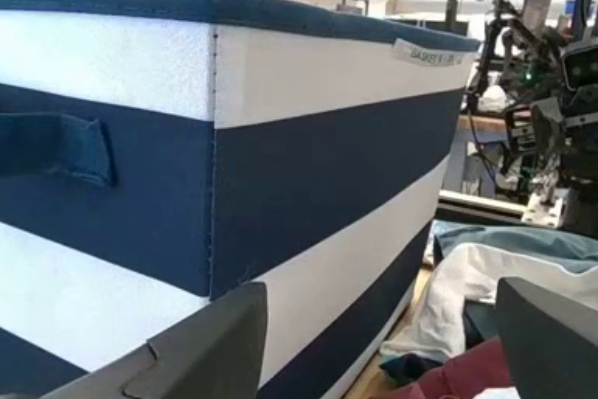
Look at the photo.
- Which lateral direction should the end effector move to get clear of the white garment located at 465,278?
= left
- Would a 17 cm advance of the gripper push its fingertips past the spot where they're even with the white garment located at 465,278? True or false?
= false
